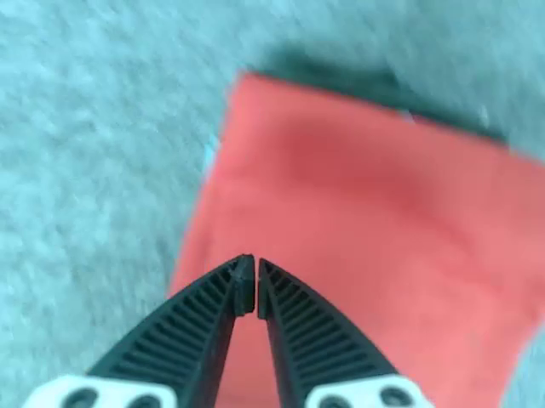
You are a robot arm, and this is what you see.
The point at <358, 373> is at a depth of 8.2 centimetres.
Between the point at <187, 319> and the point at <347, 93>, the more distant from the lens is the point at <347, 93>.
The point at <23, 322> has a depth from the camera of 21.2 centimetres.
